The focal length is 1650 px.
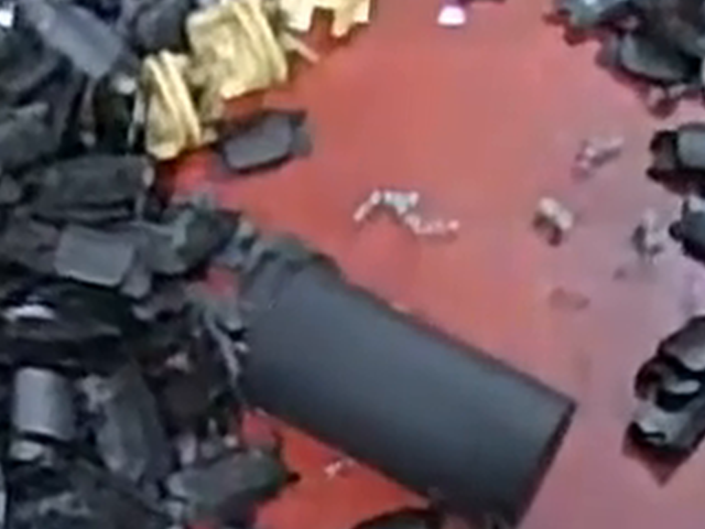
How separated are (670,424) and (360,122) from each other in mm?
101

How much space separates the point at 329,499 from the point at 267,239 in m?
0.063

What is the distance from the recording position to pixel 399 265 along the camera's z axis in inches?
14.33

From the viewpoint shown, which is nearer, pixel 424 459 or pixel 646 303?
pixel 424 459

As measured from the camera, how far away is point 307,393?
1.078ft

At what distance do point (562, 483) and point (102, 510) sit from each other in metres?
0.094

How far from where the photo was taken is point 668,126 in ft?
1.239

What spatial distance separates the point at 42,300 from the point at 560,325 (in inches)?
4.34

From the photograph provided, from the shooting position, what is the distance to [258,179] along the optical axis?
14.76 inches

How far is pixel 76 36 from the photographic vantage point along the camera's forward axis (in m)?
0.367

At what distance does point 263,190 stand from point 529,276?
6.3 centimetres

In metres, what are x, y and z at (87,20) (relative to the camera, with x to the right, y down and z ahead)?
(-0.059, -0.054, 0.371)

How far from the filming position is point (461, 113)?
1.259ft

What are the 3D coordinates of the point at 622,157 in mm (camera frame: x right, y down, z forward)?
(61, -24, 376)

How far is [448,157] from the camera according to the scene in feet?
1.240

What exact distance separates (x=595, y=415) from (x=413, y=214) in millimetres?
61

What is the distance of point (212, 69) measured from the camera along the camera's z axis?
0.384 m

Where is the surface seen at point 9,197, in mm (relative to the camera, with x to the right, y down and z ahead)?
(-71, -14, 342)

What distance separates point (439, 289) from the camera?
362 mm
